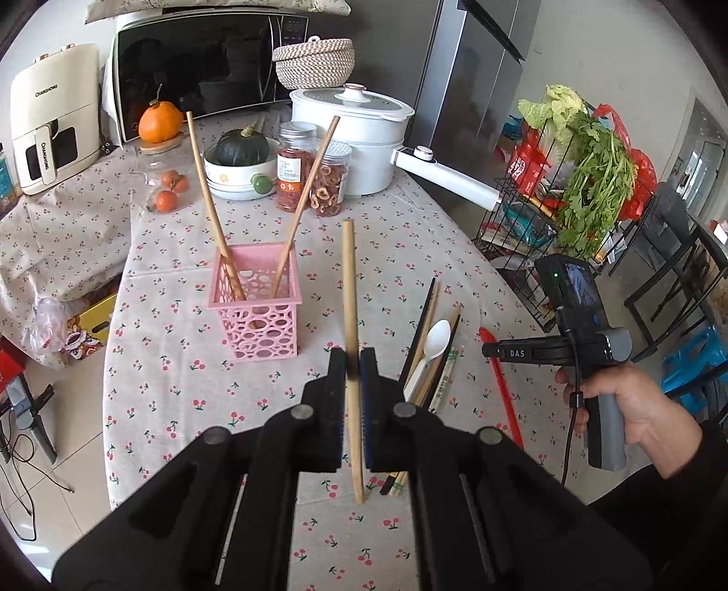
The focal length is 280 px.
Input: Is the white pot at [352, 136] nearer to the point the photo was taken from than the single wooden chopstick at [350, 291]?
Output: No.
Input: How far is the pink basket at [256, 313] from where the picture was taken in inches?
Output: ~8.7 inches.
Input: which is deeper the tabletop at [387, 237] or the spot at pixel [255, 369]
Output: The tabletop at [387, 237].
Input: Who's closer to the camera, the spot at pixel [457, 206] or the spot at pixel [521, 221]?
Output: The spot at pixel [521, 221].
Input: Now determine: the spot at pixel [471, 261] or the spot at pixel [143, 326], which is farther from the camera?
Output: The spot at pixel [471, 261].
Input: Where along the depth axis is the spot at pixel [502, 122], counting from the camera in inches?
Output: ~41.1 inches.
